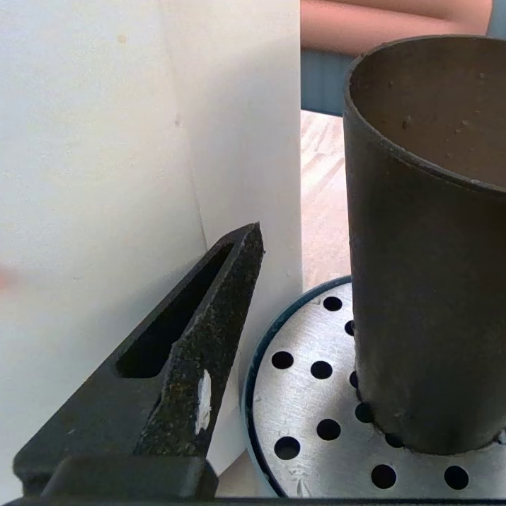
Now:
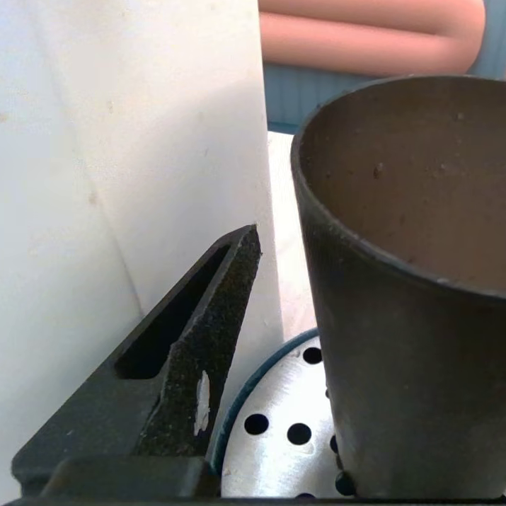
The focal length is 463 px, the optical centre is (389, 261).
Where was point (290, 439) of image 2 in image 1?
[313, 374]
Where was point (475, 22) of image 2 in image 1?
[482, 8]
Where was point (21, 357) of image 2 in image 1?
[110, 257]
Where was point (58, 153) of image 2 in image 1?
[154, 78]
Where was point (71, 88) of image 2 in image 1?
[167, 22]
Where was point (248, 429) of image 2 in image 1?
[275, 364]
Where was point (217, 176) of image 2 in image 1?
[261, 123]
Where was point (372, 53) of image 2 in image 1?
[378, 35]
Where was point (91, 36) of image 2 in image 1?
out of view
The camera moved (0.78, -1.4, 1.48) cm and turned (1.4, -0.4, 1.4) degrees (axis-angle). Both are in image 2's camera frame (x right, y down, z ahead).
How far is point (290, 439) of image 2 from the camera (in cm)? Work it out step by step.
In image 1: (313, 374)
Lens distortion: small
Without the rotation = (313, 374) rotated by (-1.4, 0.4, -1.4) degrees = (319, 388)
Shift in y = 388 - 439 = -51 px
Pixels from centre = 388 - 261 = 127 px
Depth = (focal length · move down - pixels from centre · move ahead) / shift = (463 · (-1.4) - 127 · 1.48) / (-51) = (-648.2 - 187.96) / (-51) = -836.16 / (-51) = 16.4 cm
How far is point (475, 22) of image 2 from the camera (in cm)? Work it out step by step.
In image 1: (482, 8)
Lens distortion: small
Without the rotation = (482, 8) rotated by (-1.4, 0.4, -1.4) degrees = (478, 20)
Shift in x = 478 - 475 = 3 px, too small to triangulate
Depth ≈ 92.8 cm
